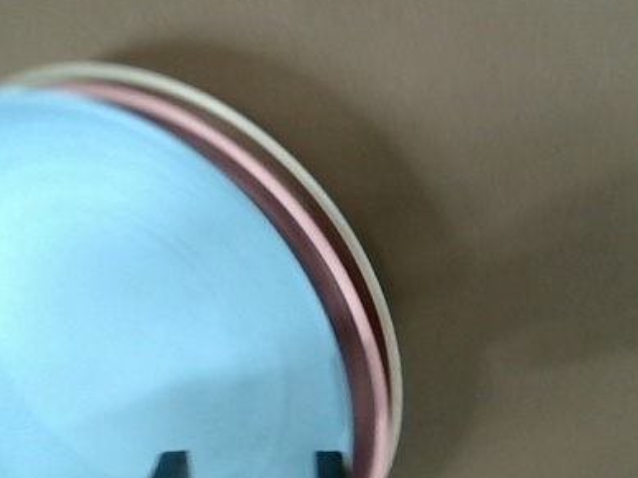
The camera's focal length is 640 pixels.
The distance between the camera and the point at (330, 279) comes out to eighteen centimetres.
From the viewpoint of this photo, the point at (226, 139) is nineteen centimetres away.
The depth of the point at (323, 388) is twenty centimetres.
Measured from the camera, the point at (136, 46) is twenty-one centimetres away.
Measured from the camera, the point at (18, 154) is twenty centimetres away.
